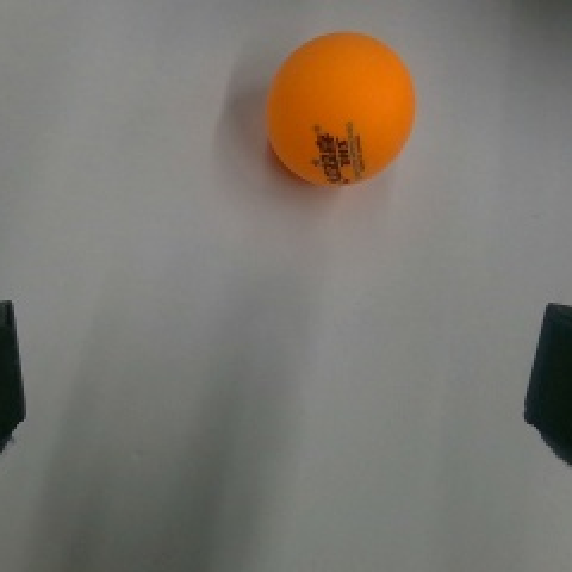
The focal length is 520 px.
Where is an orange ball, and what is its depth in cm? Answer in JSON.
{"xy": [342, 91], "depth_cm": 12.4}
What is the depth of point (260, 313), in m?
0.149
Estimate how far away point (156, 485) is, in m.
0.133
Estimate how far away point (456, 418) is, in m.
0.157
